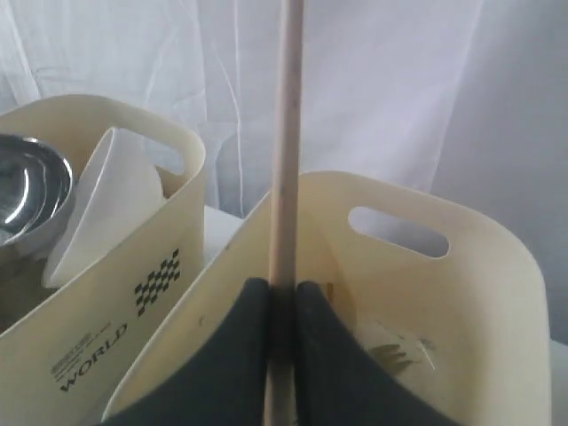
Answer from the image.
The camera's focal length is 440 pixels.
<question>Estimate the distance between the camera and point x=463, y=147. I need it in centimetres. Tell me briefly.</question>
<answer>Its depth is about 40.7 cm.</answer>
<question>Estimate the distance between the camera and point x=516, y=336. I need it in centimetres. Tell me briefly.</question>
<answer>Its depth is about 26.9 cm.</answer>
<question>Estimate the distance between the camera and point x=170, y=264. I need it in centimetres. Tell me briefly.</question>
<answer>Its depth is about 34.4 cm.</answer>
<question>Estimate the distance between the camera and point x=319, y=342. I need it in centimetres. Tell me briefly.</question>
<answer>Its depth is about 8.1 cm.</answer>
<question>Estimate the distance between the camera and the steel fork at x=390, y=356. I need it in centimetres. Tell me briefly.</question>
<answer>Its depth is about 38.2 cm.</answer>
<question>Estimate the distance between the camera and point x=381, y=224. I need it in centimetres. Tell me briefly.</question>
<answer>Its depth is about 49.5 cm.</answer>
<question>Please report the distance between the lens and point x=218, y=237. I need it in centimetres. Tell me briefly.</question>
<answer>About 52.0 cm from the camera.</answer>
